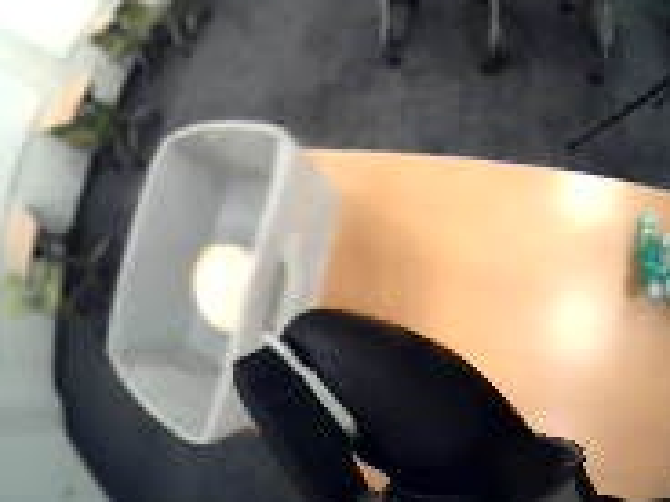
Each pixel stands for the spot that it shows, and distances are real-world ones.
Prompt: So how far is the spot at (362, 60) from the spot at (307, 81)?
Response: 0.321 meters

Prompt: If you stretched a string from the spot at (526, 274) straight to the spot at (471, 70), how long would it be?
Response: 1.192 meters

Prompt: What's the range from the camera to the spot at (307, 81)?
Response: 1.346 meters

Prompt: Find the depth of the spot at (362, 60).
Response: 1.268 meters

Prompt: distance from camera to the spot at (267, 114)?
Response: 1.395 meters

Prompt: For my depth test, please say which of the spot at (526, 274) and the spot at (471, 70) is the farther object.
Response: The spot at (471, 70)

